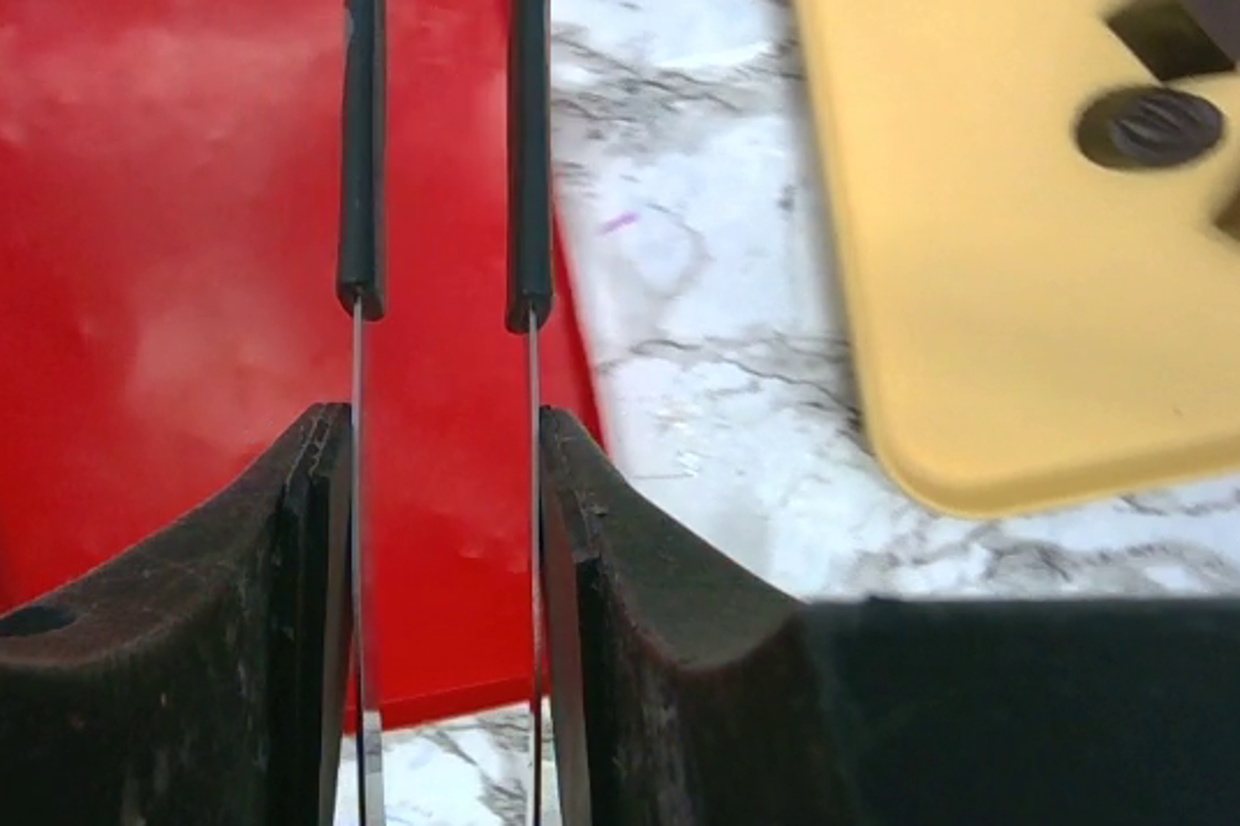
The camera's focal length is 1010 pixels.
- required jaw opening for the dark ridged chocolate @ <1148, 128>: 2 cm
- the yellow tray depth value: 30 cm
